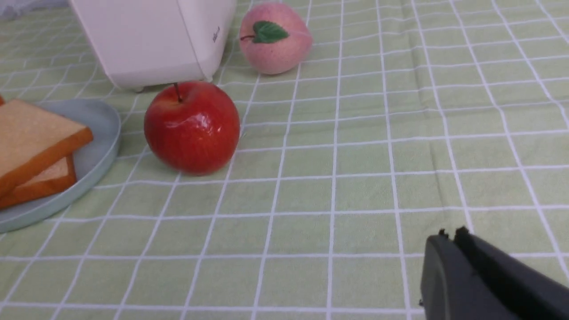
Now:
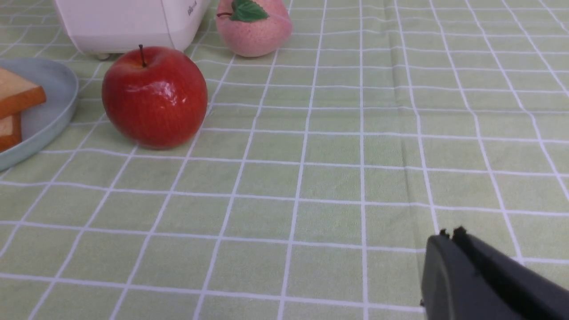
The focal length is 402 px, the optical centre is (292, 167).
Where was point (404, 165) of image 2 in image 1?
[434, 169]
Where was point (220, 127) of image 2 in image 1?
[253, 147]
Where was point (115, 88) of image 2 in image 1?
[157, 125]
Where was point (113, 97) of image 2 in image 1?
[154, 133]
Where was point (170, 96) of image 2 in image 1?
[206, 127]
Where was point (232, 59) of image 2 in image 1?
[258, 78]
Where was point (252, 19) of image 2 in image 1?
[273, 39]
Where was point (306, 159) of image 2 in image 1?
[338, 171]
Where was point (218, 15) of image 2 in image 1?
[241, 38]
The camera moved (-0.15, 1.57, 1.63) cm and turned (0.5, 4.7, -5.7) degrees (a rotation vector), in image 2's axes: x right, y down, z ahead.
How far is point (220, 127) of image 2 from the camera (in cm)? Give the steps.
Match in image 1: (253, 147)
Lens distortion: small
Corrected for the turn = (253, 147) rotated by (-0.5, -4.7, 5.7) degrees = (221, 145)
Shift in y = 145 − 127 = 18 px
Pixels from centre = 145 − 167 = -22 px
Depth = (focal length × move down − pixels from centre × move ahead) ÷ shift = (402 × 1.57 − (-22) × 1.63) ÷ 18 = (631.14 − (-35.86)) ÷ 18 = 667 ÷ 18 = 37.1 cm
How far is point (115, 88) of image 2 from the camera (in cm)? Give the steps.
Match in image 1: (157, 125)
Lens distortion: small
Corrected for the turn = (157, 125) rotated by (-0.5, -4.7, 5.7) degrees = (124, 112)
Shift in y = 112 − 88 = 24 px
Pixels from centre = 112 − 167 = -55 px
Depth = (focal length × move down − pixels from centre × move ahead) ÷ shift = (402 × 1.57 − (-55) × 1.63) ÷ 24 = (631.14 − (-89.65)) ÷ 24 = 720.79 ÷ 24 = 30.0 cm
